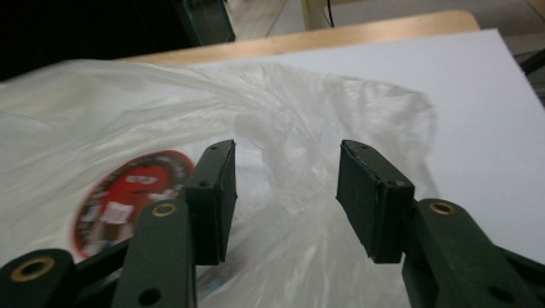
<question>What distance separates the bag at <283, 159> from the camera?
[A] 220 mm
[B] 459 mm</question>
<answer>A</answer>
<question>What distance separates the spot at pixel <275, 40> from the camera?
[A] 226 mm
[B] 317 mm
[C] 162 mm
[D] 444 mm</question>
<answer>D</answer>
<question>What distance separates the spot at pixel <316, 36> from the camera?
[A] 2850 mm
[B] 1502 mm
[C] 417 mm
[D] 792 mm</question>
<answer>C</answer>
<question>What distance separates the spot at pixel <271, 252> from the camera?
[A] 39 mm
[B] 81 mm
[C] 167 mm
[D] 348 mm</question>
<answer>C</answer>
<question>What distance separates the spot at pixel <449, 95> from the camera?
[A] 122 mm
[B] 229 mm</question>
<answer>B</answer>
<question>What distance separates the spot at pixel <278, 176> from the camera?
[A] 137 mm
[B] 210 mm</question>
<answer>B</answer>
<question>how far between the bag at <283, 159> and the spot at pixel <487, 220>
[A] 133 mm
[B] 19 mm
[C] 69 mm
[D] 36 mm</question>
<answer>A</answer>
